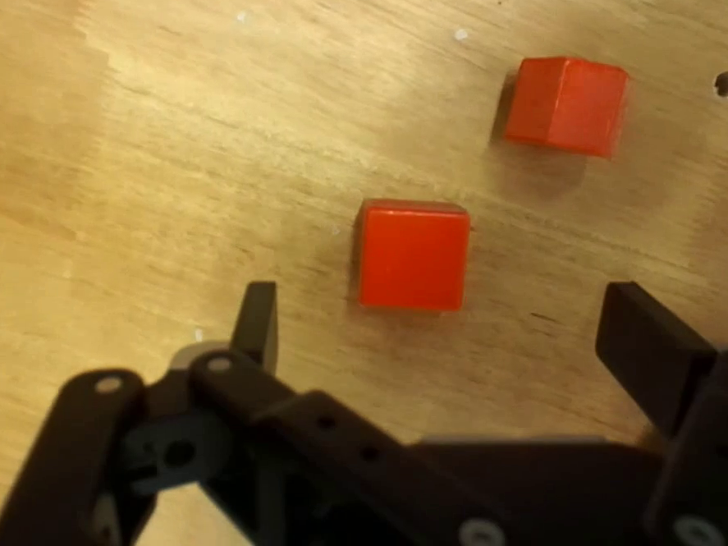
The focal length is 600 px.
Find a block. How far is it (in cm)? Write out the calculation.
Pixel: (412, 231)
Edge pixels: (410, 307), (416, 201)
Apparent size = sqrt((416 - 410)**2 + (307 - 201)**2) = 106 px
True size ~ 3.9 cm
Distance = focal length * true size / apparent size = 600 * 3.9 / 106 = 22.1 cm
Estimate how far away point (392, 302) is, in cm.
21.9
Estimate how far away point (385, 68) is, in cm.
23.1
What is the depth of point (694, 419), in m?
0.09
